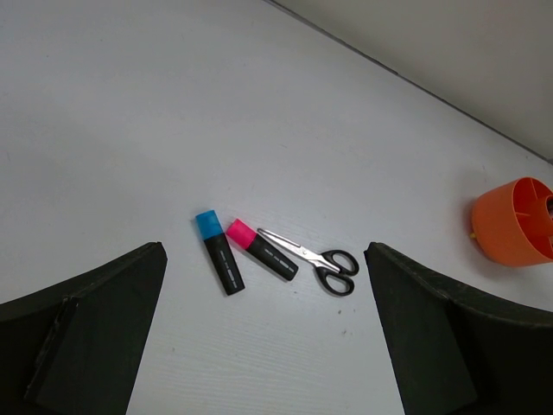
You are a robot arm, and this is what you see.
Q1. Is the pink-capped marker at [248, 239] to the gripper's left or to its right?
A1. left

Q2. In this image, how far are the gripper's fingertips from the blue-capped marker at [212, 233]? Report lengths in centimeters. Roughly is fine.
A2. 27cm

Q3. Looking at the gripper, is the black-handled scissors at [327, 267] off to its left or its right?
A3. right

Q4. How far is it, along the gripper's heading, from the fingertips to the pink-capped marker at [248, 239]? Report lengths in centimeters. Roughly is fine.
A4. 16cm

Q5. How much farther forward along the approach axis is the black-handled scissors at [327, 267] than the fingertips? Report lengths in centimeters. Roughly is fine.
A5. 15cm

